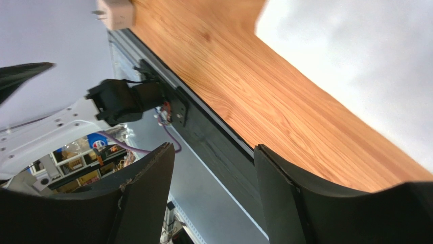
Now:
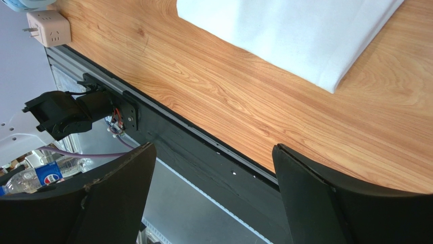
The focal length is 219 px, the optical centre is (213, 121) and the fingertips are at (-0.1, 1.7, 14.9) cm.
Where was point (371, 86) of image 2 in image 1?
out of view
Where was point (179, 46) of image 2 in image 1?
[248, 63]
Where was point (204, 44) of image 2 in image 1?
[279, 70]
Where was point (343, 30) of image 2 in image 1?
out of view
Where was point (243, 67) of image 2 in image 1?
[320, 108]
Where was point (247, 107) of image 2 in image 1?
[311, 147]
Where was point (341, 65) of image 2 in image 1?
out of view
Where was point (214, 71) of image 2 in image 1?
[282, 100]
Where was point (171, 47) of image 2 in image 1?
[238, 62]
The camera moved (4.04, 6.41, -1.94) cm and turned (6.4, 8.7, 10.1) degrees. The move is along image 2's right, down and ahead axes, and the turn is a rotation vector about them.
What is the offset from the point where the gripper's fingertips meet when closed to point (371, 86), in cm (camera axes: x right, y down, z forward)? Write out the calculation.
Match in image 1: out of view, so can't triangulate
Estimated depth ≈ 20.4 cm
Right of the camera ≈ 15.0 cm
Down from the camera ≈ -3.2 cm
From the fingertips = (right, down, depth) − fingertips = (15.0, -3.2, 20.4) − (-0.1, 1.7, 14.9) = (15.1, -4.9, 5.5) cm
Would the fingertips close on that exact spot? no
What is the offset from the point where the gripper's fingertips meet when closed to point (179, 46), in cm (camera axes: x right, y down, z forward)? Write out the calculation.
Match in image 1: (248, 63)
Lens distortion: small
With the camera's turn undone = (248, 63) rotated by (-6.4, -8.7, -10.1) degrees = (206, 87)
Shift in y = 87 − 46 = 41 px
Pixels from centre = 87 − 121 = -34 px
Depth = (focal length × move down − pixels from centre × move ahead) ÷ shift = (219 × 6.41 − (-34) × (-1.94)) ÷ 41 = (1403.79 − 65.96) ÷ 41 = 1337.83 ÷ 41 = 32.6 cm
Right of the camera = (x − centre x) × depth ÷ focal length = (179 − 213) × 32.6 ÷ 219 = -5.1 cm
Down from the camera = (y − centre y) × depth ÷ focal length = (46 − 121) × 32.6 ÷ 219 = -11.2 cm
From the fingertips = (right, down, depth) − fingertips = (-5.1, -11.2, 32.6) − (-0.1, 1.7, 14.9) = (-5.0, -12.9, 17.7) cm
Would the fingertips close on that exact spot? no
